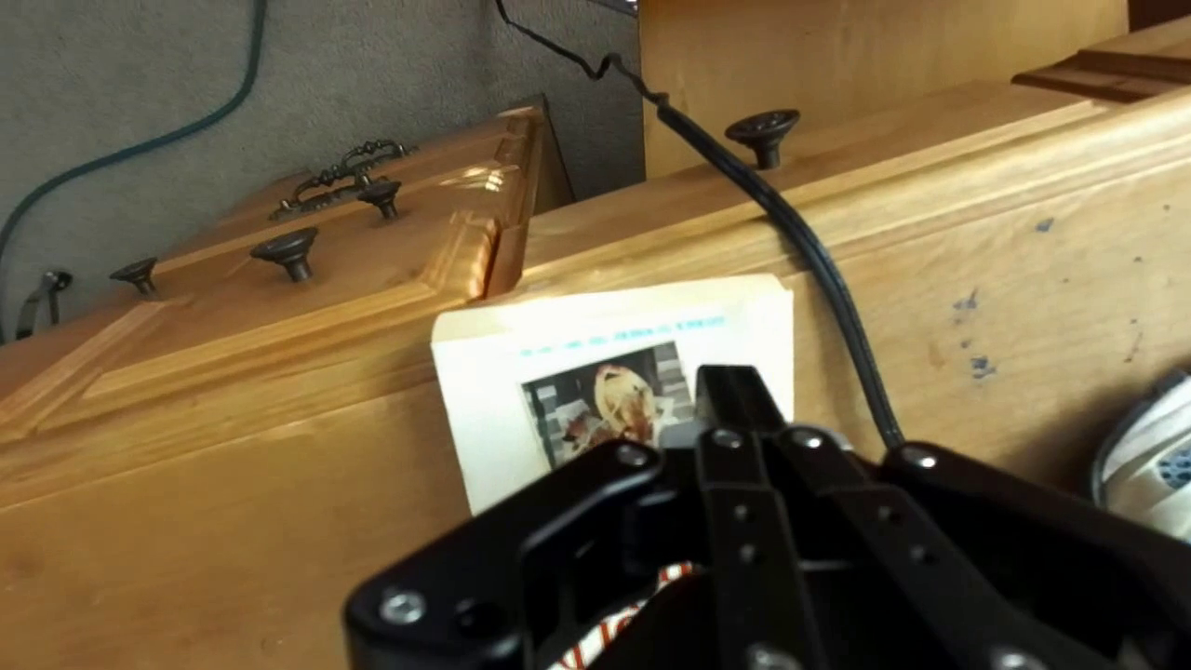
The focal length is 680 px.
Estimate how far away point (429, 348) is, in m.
0.225
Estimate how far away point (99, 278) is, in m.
0.993
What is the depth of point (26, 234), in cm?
96.2
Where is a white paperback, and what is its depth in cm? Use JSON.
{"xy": [568, 368], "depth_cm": 20.1}
